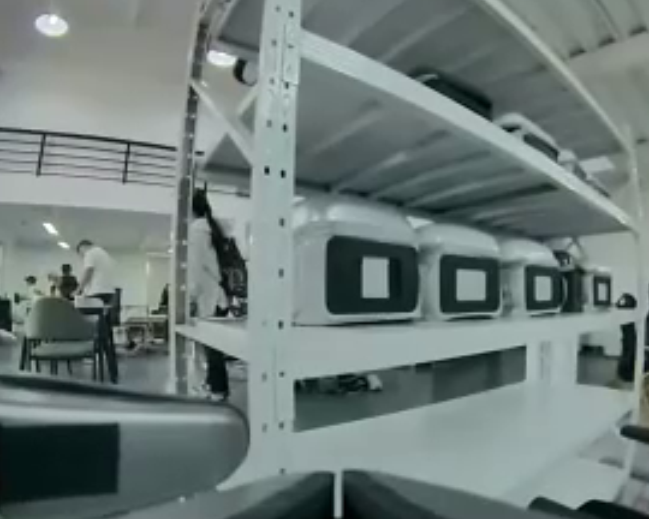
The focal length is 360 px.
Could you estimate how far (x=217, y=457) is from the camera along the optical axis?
0.336 feet

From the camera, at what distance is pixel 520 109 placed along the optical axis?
132.4cm

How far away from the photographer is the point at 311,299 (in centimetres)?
63.6

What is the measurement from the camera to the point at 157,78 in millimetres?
5856

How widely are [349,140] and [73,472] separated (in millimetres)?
814

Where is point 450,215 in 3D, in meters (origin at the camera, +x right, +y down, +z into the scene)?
(0.520, -0.189, 1.447)

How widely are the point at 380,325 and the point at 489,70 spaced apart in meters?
0.99

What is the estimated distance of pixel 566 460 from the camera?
839 millimetres

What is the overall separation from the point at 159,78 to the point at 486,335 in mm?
7016

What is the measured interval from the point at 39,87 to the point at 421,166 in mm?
7066

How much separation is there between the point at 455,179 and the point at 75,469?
1107 millimetres

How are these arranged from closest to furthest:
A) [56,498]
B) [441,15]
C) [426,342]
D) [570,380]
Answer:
[56,498]
[426,342]
[441,15]
[570,380]

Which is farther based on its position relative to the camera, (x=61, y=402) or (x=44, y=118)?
(x=44, y=118)

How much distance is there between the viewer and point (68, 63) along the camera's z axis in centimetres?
519.1

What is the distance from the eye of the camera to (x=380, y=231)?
0.71 meters

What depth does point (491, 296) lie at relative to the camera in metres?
0.91

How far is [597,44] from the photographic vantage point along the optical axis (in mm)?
2063

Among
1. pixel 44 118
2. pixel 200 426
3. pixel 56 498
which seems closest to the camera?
pixel 56 498

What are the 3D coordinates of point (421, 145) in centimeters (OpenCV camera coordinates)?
(22.7, -27.2, 82.4)

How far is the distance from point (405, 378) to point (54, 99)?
6.93m

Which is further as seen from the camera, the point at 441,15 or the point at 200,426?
the point at 441,15

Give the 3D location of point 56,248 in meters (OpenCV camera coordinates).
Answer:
(-5.364, -0.291, 6.418)

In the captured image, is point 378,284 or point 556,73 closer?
point 378,284
